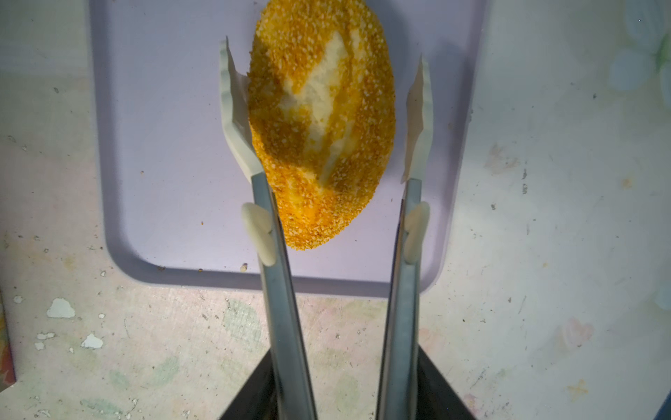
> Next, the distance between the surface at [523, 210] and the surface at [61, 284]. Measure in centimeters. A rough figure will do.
around 40 centimetres
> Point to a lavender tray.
[163, 145]
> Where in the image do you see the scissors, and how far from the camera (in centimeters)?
not in frame
